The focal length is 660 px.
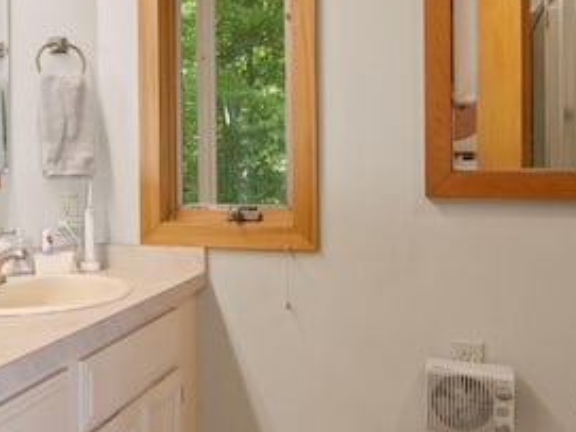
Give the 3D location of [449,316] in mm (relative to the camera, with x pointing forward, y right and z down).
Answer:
(1870, 395, 249)

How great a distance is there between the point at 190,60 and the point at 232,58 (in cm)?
13

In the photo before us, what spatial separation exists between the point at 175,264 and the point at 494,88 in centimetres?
100

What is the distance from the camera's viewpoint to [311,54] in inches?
72.8

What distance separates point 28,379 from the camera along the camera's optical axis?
3.57 feet

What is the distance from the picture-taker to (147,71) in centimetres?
191

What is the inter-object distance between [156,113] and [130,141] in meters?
0.12

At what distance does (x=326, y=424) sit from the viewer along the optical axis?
195cm

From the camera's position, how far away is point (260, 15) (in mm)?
2002

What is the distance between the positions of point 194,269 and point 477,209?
2.52ft

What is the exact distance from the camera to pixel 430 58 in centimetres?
179

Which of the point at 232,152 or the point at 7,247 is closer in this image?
the point at 7,247

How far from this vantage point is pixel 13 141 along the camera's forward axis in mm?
1926

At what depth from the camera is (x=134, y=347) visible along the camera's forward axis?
1.55 metres

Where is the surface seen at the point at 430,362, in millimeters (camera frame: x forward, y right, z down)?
(1830, 338, 362)

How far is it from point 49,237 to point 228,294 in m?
0.55

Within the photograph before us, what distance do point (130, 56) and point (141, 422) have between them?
1047 mm

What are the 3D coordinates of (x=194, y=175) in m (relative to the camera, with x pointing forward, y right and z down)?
(2.08, -0.30, -0.13)

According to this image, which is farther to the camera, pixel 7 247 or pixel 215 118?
pixel 215 118

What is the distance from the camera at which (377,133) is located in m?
1.85
